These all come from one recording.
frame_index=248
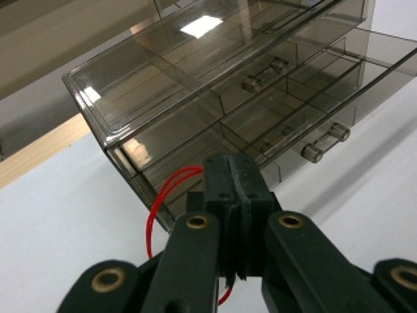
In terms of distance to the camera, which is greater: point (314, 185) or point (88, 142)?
Point (88, 142)

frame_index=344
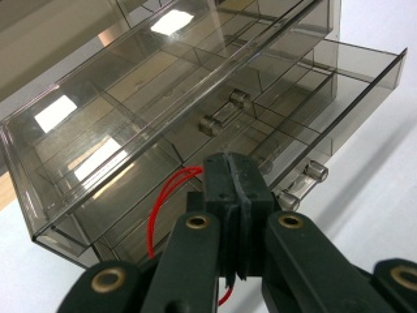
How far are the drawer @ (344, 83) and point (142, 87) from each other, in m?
0.162 metres

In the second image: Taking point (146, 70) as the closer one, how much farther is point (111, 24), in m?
1.243 metres

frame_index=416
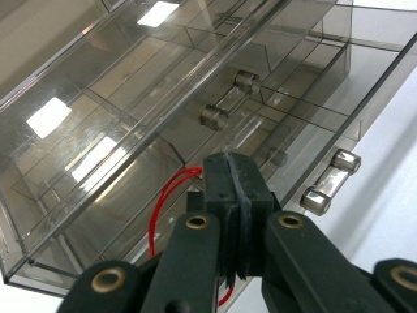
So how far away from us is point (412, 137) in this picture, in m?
0.191 metres

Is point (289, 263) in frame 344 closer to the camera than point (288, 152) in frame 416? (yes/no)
Yes

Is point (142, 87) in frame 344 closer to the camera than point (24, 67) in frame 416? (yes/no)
Yes

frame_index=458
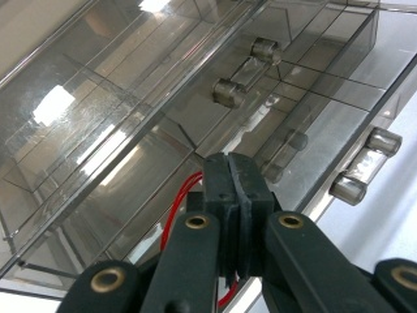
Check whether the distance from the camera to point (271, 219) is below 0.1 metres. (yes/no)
Yes

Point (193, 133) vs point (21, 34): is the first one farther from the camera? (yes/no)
No

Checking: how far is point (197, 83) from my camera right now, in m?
0.108 metres

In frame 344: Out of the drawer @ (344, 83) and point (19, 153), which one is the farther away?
The drawer @ (344, 83)

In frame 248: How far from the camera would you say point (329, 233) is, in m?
0.204 metres

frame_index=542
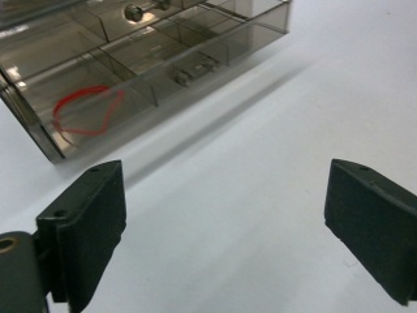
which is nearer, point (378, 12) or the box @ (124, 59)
The box @ (124, 59)

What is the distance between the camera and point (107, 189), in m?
0.083 metres

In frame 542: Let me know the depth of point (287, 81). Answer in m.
0.287 metres

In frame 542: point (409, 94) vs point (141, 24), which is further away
Point (409, 94)

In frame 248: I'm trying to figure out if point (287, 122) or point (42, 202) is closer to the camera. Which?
Point (287, 122)

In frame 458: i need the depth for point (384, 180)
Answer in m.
0.163 metres

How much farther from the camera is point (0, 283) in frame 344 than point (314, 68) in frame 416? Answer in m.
0.047 metres

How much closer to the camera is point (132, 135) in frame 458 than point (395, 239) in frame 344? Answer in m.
0.086 metres

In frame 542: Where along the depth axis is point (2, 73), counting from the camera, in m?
0.174 metres

